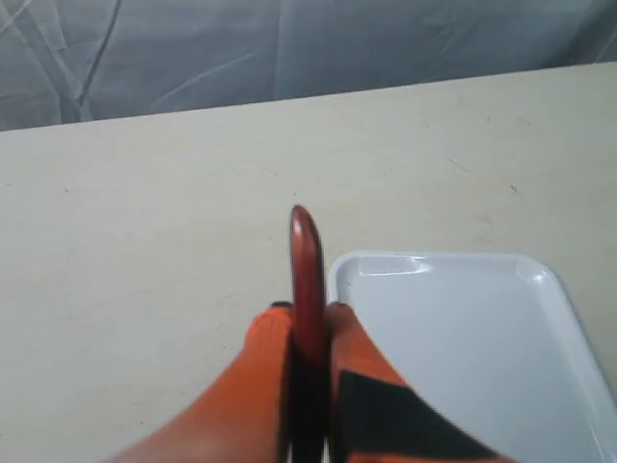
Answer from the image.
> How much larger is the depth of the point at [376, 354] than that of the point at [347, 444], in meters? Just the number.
0.029
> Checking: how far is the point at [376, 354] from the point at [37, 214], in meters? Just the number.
0.371
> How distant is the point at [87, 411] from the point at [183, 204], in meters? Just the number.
0.174
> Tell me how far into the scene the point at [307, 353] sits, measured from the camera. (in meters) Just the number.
0.091
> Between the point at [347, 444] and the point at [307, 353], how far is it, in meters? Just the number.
0.030
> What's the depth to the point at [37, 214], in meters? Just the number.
0.382
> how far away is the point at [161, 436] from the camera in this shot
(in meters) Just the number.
0.064
